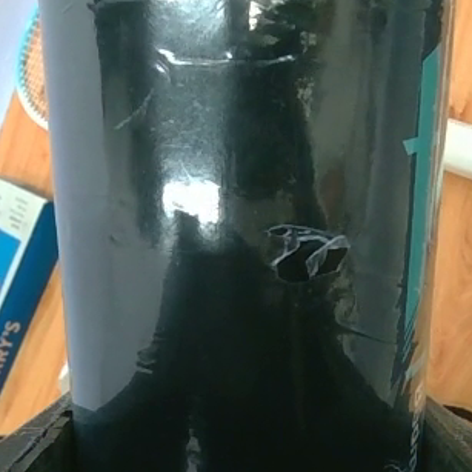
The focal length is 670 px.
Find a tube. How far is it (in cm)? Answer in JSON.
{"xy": [248, 62], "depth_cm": 8.1}
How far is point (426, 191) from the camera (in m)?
0.10
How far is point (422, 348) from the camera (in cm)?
10.7
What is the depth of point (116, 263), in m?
0.10
